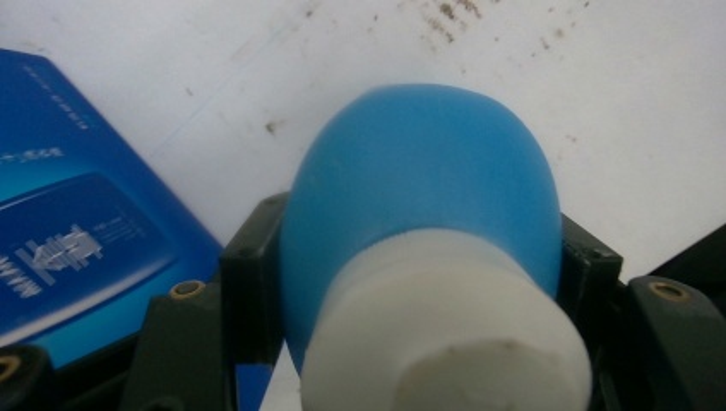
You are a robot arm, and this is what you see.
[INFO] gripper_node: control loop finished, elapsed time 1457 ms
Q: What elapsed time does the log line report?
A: The log line reports an elapsed time of 1457 ms.
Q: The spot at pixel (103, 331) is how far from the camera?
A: Approximately 6.2 in
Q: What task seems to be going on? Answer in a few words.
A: Gripping a blue bottle
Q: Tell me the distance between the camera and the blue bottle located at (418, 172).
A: Approximately 3.1 in
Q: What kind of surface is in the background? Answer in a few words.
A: A white surface with dirt specks
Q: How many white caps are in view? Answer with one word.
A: One
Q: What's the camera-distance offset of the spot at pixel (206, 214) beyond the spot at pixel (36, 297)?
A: Approximately 4.9 in
